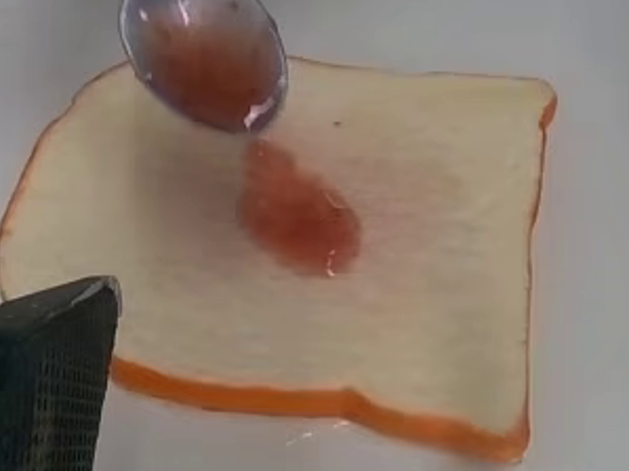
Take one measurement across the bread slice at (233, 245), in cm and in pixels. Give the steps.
Actual span ~ 13.1 cm
Endpoints: (1, 225), (529, 271)
Span in the image = sqrt((529 - 1)**2 + (271 - 225)**2) = 530 px
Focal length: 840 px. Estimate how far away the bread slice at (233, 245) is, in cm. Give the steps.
Distance from the camera = focal length * actual span / span in the image = 840 * 13.1 / 530 = 20.8 cm
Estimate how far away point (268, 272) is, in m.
0.20
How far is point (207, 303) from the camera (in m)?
0.20
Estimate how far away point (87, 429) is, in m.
0.09
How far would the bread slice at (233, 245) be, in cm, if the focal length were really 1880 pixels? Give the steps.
Distance from the camera = focal length * actual span / span in the image = 1880 * 13.1 / 530 = 46.5 cm
